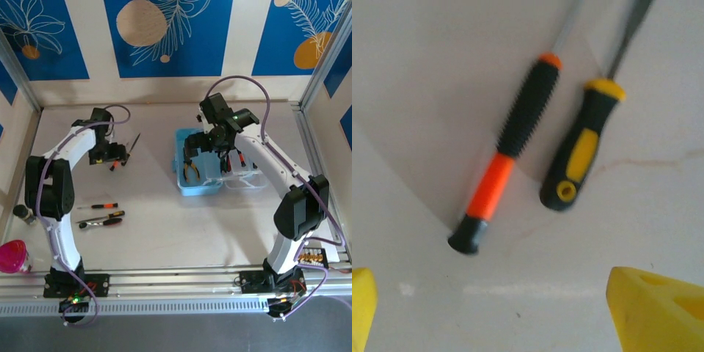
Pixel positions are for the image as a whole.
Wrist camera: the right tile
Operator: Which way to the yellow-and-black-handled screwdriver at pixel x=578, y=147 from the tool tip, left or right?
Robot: right
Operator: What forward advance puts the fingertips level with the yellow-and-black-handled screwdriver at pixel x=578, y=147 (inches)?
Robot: about 1.9 in
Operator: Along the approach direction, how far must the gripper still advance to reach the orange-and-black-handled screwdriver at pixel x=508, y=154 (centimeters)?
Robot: about 4.9 cm
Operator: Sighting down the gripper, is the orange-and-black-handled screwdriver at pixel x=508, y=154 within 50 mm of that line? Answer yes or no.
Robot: yes
